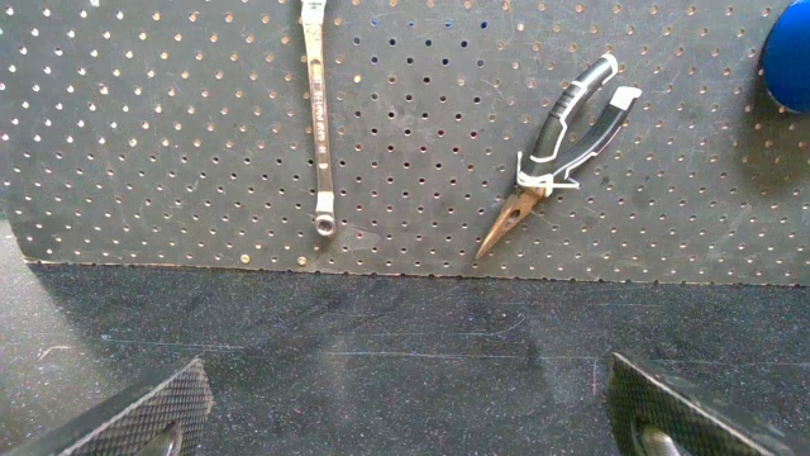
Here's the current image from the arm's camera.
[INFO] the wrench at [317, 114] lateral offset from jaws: left: 6.9 centimetres
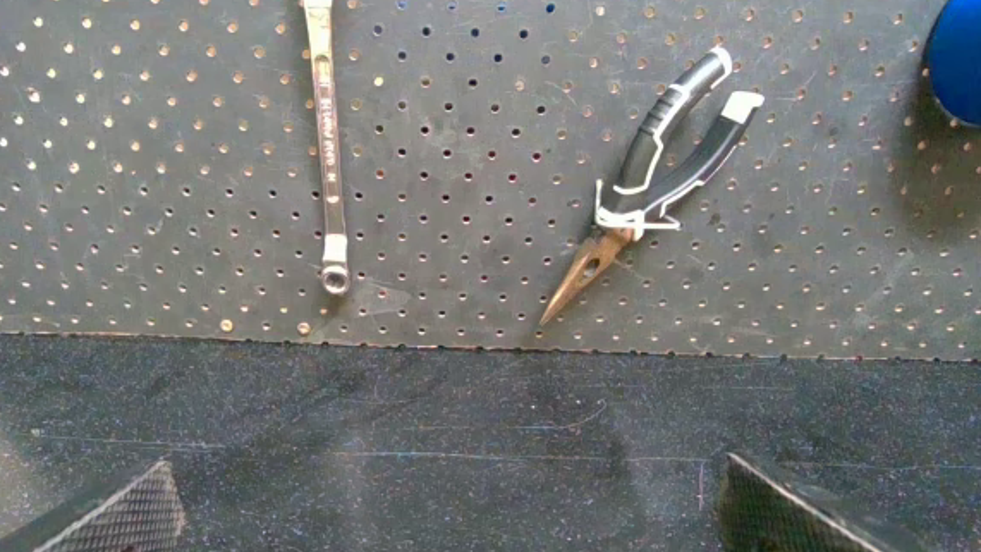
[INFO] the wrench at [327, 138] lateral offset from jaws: left: 6.8 centimetres
